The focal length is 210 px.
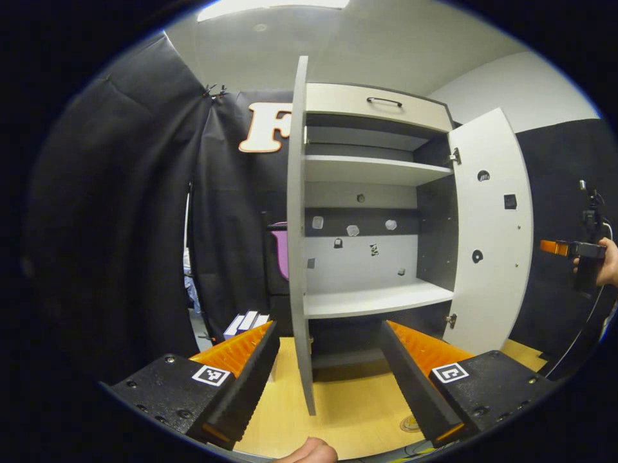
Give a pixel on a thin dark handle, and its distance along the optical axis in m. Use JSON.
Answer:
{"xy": [385, 99], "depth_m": 0.463}

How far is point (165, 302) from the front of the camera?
605mm

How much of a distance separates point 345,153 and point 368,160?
0.886 feet

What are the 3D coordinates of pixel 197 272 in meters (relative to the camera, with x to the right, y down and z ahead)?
(-0.470, 0.193, 0.760)

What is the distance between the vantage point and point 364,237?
75.8 centimetres

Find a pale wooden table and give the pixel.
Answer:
(348,405)

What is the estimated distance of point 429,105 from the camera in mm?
470

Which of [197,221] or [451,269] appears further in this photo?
[197,221]

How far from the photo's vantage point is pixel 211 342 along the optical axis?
795 mm

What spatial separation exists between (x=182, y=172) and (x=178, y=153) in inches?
3.67

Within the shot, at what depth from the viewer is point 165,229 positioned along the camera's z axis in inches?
24.80

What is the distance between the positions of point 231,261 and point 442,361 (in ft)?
2.750

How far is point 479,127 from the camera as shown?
1.104 ft

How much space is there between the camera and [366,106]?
47.3 cm

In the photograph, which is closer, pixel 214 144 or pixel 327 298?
pixel 327 298

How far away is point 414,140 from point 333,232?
0.507 meters

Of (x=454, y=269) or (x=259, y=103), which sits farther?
(x=259, y=103)

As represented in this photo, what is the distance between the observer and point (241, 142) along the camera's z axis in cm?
77.8

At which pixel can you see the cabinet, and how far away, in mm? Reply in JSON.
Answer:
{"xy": [371, 193], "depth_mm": 760}

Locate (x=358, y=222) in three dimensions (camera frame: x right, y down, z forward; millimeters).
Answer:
(185, -38, 759)
